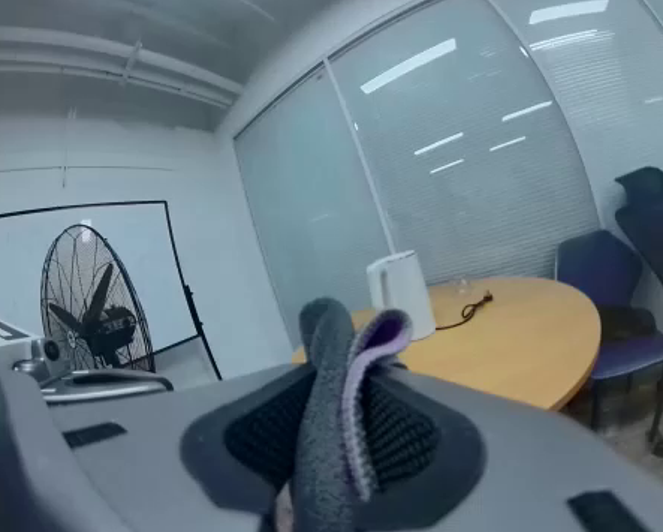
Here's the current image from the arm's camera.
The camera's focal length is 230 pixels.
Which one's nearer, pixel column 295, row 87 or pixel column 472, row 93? Pixel column 472, row 93.
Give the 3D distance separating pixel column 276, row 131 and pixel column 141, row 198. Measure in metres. 1.12 meters.
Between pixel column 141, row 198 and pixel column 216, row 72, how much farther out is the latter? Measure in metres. 0.33 meters.
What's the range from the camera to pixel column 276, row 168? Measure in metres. 1.59 meters.
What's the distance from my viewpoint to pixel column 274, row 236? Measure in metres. 1.73 meters.
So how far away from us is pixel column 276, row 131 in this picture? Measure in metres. 1.53 meters.
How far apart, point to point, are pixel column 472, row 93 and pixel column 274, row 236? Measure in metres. 1.59 meters.
